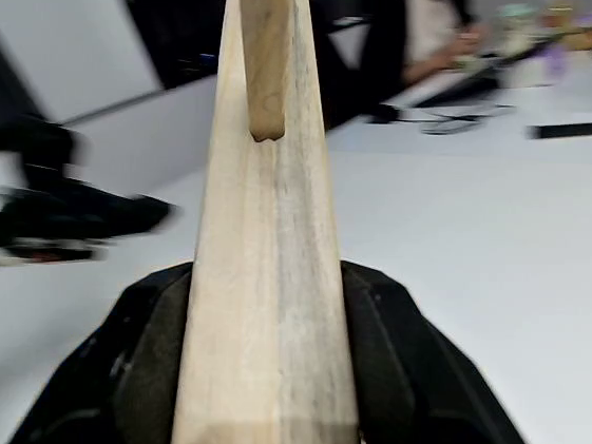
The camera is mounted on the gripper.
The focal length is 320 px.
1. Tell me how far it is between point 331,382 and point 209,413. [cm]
2.7
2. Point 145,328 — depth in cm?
6.0
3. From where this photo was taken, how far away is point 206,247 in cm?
8.9
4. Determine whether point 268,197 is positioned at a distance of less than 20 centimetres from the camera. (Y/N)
Y
